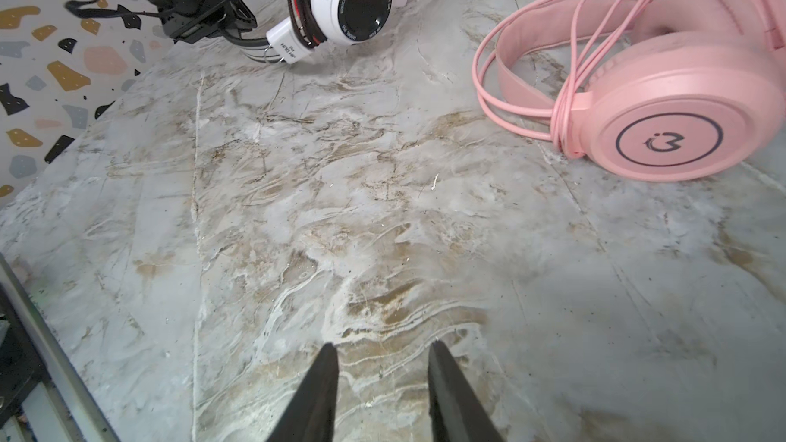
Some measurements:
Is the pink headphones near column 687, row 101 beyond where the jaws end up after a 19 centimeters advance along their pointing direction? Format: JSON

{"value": false}

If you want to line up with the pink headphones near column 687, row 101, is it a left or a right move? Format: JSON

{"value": "right"}

